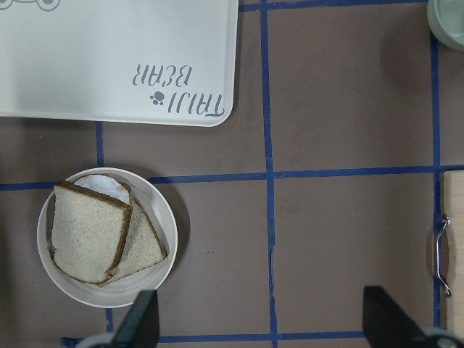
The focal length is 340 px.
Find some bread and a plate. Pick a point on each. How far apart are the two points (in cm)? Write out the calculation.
Bread: at (90, 220), depth ~ 45.5 cm
Plate: at (118, 293), depth ~ 48.9 cm
Offset in the image plane ~ 11.4 cm
Depth offset = 48.9 - 45.5 = 3.4 cm
Distance = sqrt(offset in the image plane**2 + depth offset**2) = sqrt(11.4**2 + 3.4**2) = 11.9 cm
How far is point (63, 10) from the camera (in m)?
0.475
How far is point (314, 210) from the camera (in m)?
0.482
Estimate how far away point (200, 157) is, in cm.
48.3
